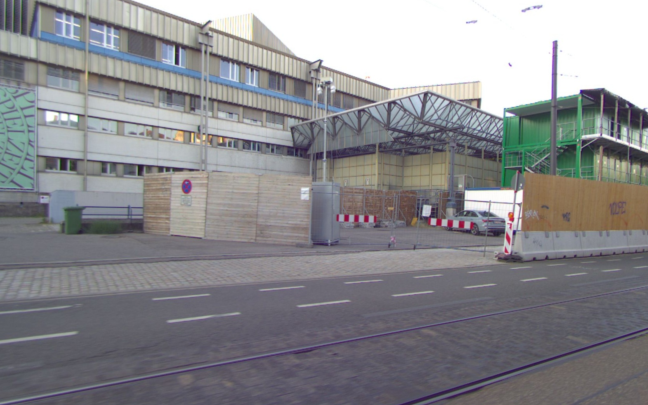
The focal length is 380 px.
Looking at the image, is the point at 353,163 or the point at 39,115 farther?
the point at 353,163

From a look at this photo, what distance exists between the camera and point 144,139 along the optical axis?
29.3 meters

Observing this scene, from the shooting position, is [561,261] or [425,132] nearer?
[561,261]

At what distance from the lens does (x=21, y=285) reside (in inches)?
267

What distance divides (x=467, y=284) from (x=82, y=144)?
1080 inches

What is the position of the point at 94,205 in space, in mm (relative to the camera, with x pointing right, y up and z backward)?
(-11678, -141, -19204)

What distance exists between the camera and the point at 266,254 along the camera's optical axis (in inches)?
459

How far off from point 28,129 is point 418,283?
2751 cm

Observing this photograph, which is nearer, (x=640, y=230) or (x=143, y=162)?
(x=640, y=230)

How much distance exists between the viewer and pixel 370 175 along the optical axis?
112 feet

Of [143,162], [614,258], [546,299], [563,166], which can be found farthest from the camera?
[143,162]

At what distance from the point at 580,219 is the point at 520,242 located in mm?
4293

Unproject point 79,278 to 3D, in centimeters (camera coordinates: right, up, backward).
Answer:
(-496, -148, -759)

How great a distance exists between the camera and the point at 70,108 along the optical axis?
26176mm

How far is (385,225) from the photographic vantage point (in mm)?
26384

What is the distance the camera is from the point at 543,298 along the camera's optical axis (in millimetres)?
6912

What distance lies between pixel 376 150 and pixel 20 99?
84.2 ft

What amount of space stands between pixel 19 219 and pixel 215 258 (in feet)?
46.7

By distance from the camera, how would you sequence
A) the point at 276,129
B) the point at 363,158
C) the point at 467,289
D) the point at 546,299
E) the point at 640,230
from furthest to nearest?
the point at 276,129 → the point at 363,158 → the point at 640,230 → the point at 467,289 → the point at 546,299

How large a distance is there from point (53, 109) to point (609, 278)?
31.1 meters

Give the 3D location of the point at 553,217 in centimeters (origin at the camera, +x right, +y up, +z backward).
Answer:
(874, -56, -1477)

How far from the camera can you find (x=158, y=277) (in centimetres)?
794

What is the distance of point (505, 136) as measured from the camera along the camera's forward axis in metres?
30.3
